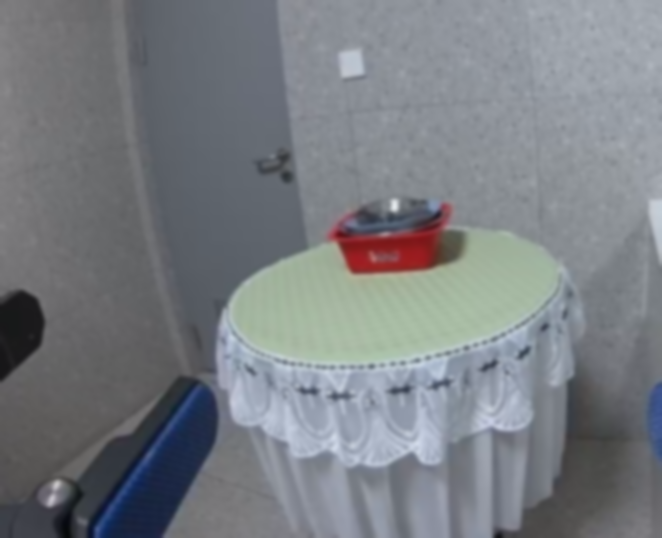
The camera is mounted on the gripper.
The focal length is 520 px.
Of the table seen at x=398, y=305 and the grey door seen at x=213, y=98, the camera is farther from the grey door.
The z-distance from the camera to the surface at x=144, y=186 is 7.4 feet.
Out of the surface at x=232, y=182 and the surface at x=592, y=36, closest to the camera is the surface at x=592, y=36.
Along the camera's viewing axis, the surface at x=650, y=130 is 4.0 feet out.
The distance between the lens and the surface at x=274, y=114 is 6.0 feet.
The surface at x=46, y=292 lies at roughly 6.4 feet from the camera.
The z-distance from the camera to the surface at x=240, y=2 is 5.8 feet.
